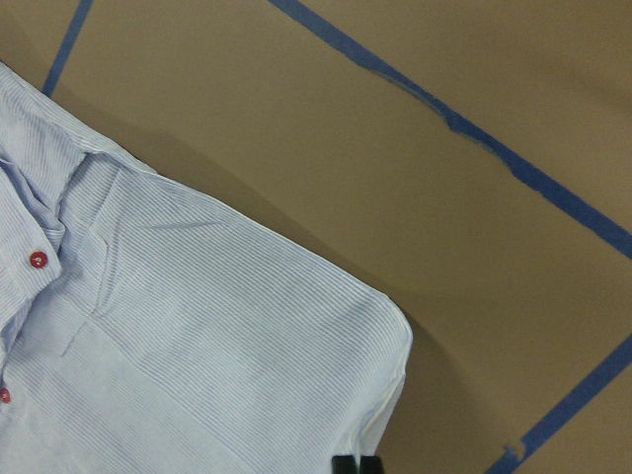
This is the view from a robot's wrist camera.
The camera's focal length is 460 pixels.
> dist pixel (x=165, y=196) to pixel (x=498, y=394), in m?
0.242 m
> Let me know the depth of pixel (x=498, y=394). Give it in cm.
25.7 cm
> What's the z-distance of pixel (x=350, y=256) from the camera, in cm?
27.7 cm
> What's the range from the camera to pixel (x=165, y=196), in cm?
31.1 cm
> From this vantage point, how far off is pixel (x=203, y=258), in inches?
12.0 in
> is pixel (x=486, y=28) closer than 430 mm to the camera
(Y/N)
Y
